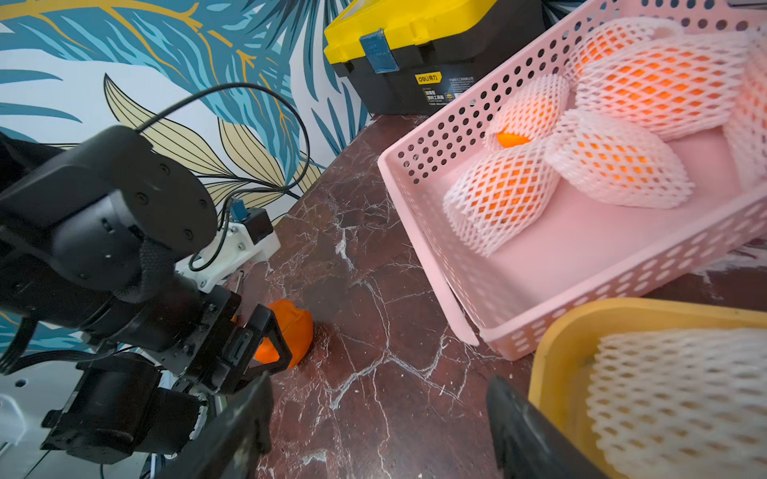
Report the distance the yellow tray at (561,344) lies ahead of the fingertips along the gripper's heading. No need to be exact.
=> Approx. 6 cm
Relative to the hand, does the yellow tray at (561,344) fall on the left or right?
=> Right
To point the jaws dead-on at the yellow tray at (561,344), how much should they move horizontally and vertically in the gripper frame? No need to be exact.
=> 11 cm to the right, 4 cm down
